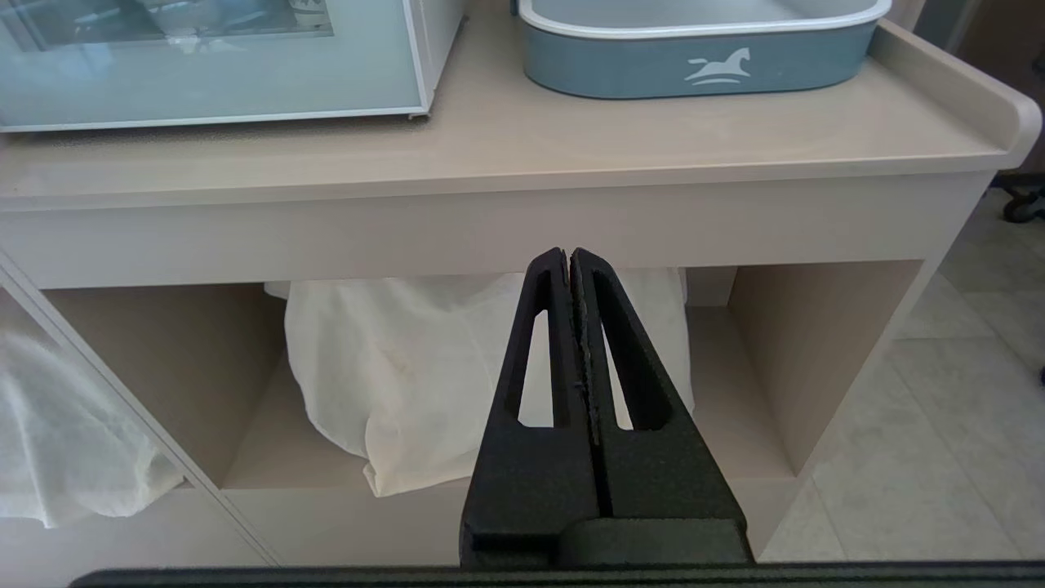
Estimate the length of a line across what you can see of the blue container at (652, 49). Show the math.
Real size ≈ 31.0 cm
Edges: (526, 49), (866, 49)
Size in the image = 866 - 526 = 340 px
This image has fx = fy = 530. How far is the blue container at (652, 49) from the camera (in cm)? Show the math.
Depth = focal length · real size / size in the image = 530 · 31.0 / 340 = 48.3 cm
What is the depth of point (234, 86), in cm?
43.5
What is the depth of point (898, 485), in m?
1.151
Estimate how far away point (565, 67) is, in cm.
48.4
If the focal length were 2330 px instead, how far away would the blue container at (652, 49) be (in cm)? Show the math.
Depth = focal length · real size / size in the image = 2330 · 31.0 / 340 = 212.4 cm
